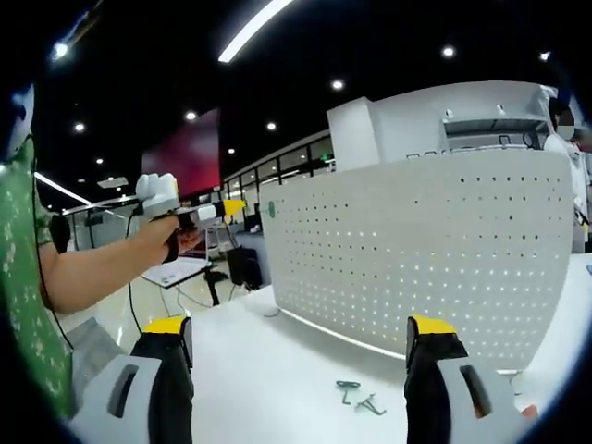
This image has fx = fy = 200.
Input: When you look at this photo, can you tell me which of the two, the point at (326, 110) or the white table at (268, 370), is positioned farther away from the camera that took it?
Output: point at (326, 110)
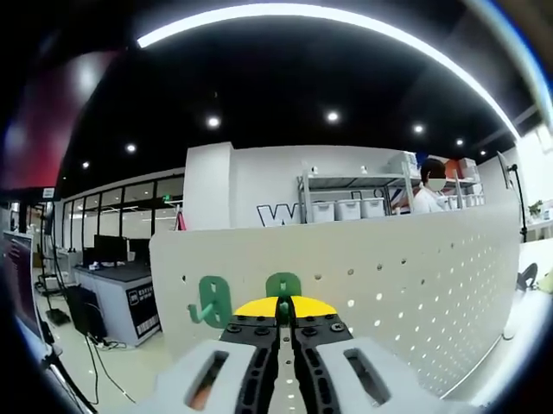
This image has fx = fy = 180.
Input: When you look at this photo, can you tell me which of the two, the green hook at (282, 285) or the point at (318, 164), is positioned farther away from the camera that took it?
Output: point at (318, 164)
